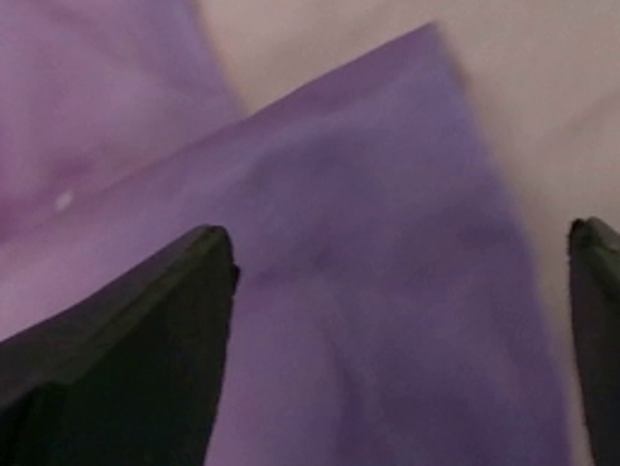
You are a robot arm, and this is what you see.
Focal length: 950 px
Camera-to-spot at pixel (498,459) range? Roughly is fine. I'd estimate 20 cm.
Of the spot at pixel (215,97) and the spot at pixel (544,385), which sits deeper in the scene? The spot at pixel (215,97) is farther.
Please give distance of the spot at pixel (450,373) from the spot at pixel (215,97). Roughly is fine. Around 9 cm.
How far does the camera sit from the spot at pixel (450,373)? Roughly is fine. Approximately 20 cm.
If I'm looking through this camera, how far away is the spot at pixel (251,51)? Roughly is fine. Close to 24 cm.
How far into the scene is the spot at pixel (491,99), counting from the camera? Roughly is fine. It's 21 cm away.
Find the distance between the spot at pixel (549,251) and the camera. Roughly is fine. It's about 20 cm away.
